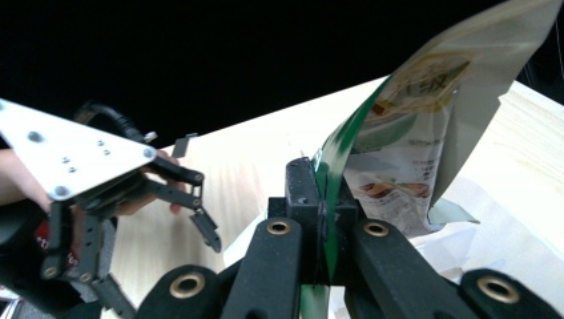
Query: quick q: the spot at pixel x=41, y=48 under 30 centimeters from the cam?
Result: No.
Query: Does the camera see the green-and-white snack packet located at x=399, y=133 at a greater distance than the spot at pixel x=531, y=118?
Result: No.
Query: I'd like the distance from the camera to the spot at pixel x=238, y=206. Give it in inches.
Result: Approximately 14.3 inches.
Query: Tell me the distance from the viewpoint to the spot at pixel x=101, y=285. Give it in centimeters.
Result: Close to 21.4 centimeters.
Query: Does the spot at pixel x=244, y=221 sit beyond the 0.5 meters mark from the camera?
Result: No.
